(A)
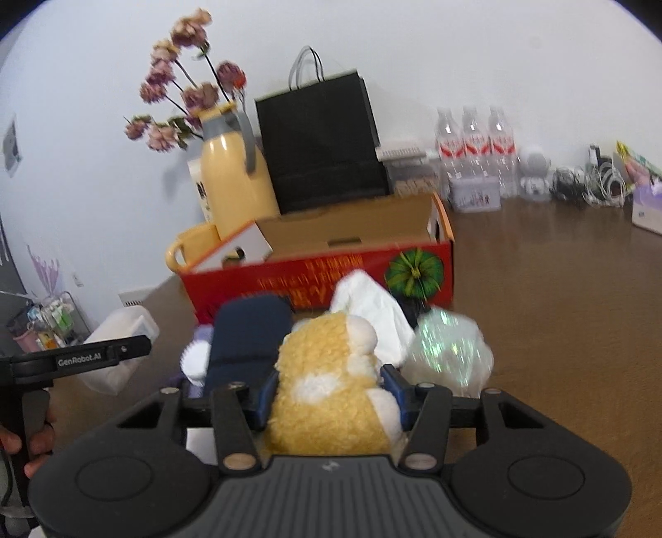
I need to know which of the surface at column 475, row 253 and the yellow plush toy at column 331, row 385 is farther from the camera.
the surface at column 475, row 253
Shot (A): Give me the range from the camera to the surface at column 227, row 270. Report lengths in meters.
about 0.340 metres
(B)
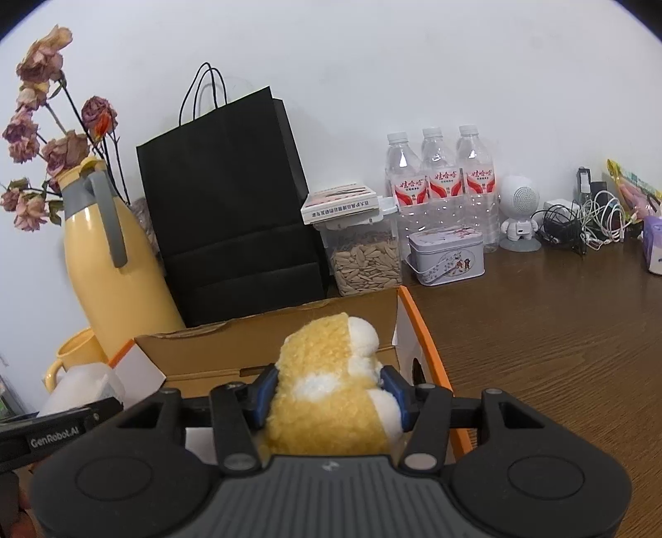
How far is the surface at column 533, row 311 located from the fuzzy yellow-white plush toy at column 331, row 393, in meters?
about 0.322 metres
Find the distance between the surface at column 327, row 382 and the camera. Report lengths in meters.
about 0.103 metres
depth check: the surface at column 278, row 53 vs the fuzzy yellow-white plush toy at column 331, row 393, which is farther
the surface at column 278, row 53
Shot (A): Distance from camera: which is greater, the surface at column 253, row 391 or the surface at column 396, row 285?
the surface at column 396, row 285
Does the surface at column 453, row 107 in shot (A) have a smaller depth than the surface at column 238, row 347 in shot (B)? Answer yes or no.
no
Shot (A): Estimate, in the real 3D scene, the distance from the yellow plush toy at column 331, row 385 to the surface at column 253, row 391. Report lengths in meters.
about 0.027 metres
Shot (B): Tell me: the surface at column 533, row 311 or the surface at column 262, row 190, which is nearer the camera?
the surface at column 533, row 311
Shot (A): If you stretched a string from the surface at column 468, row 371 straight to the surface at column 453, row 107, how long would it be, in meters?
about 0.675 metres
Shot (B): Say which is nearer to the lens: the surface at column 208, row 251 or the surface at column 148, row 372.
the surface at column 148, row 372
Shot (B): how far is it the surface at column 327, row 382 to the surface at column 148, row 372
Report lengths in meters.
about 0.327 metres
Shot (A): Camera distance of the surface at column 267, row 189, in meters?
about 0.586 metres
